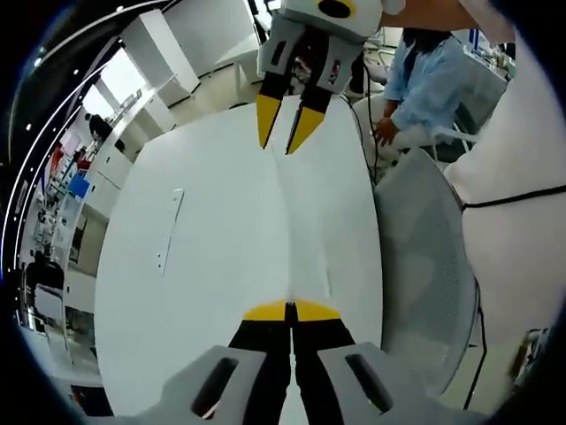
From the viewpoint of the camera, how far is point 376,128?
30.75 inches

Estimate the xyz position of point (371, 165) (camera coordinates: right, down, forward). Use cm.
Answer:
(47.1, -26.5, 95.3)

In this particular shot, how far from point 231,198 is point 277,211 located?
0.467 ft

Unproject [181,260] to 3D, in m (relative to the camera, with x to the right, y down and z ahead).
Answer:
(-0.293, 0.133, 0.444)

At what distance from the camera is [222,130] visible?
0.665 m

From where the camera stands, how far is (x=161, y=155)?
0.728 metres

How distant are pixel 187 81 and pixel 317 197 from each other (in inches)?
164.01

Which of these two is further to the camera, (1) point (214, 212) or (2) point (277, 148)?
(2) point (277, 148)

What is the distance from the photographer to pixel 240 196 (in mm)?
492

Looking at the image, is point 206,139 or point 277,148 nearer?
point 277,148

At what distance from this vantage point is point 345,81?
0.129 metres

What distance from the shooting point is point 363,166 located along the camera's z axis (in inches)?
17.64

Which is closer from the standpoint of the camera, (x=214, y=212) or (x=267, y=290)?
(x=267, y=290)

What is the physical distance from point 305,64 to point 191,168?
589 mm

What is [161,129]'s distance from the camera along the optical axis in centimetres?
223.5

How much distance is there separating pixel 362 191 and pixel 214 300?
0.432 meters

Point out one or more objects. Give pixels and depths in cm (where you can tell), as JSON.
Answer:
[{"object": "clear plastic zip bag", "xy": [302, 235]}, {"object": "thin white strip", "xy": [168, 230], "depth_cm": 50.3}, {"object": "white table", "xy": [195, 292], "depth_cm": 39.6}, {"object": "light blue shirt", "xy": [424, 80]}, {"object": "grey mesh chair", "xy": [420, 257]}]

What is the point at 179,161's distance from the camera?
0.650 metres
